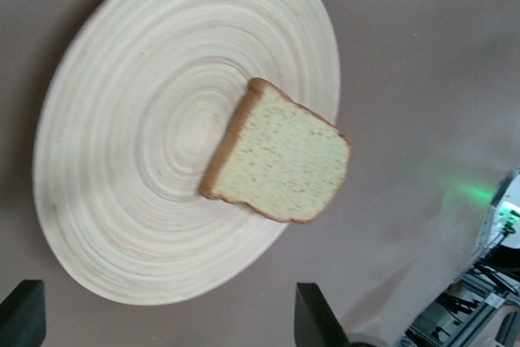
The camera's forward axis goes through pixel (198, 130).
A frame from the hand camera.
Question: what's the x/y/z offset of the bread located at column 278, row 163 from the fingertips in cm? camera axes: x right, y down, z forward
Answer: (8.6, -3.1, 23.5)

